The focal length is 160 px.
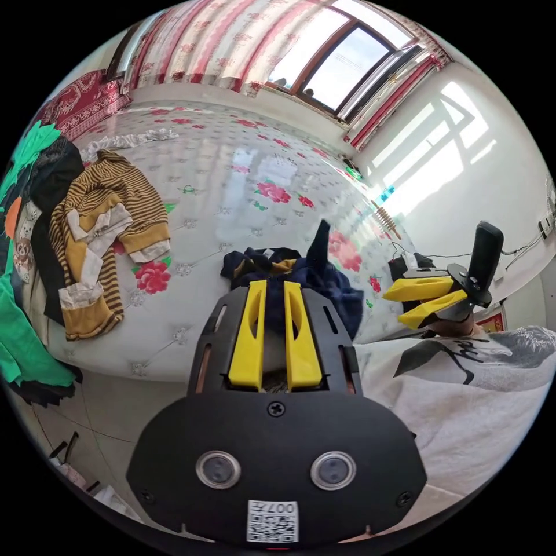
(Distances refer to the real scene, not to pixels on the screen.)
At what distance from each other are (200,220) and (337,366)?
0.465 meters

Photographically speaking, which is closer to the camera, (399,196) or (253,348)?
(253,348)

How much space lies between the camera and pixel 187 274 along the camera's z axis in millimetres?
328

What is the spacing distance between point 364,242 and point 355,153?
5.972ft

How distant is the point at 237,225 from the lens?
0.451m

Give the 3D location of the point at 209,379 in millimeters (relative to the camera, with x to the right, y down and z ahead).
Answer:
(-30, 41, 59)

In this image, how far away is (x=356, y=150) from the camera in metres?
1.556

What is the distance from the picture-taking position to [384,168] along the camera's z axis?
131.3cm

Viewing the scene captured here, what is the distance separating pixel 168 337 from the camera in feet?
0.851

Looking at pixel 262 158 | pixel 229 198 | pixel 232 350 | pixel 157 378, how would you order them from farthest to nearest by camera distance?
pixel 262 158, pixel 229 198, pixel 157 378, pixel 232 350

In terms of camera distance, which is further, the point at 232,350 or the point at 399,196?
the point at 399,196

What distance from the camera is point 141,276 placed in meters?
0.276

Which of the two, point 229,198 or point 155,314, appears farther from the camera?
point 229,198

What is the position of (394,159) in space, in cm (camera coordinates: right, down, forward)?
(121.5, -129.7, 116.2)

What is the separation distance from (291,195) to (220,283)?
1.728 ft

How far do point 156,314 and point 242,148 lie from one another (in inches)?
35.99

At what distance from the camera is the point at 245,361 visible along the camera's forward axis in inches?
2.64

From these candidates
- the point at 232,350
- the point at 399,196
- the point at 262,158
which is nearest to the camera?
the point at 232,350

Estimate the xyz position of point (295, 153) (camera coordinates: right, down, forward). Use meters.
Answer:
(0.117, -0.955, 0.989)

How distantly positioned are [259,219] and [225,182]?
212mm

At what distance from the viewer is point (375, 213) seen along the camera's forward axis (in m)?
1.142

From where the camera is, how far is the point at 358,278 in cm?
61.0

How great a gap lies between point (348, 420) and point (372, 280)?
0.723m
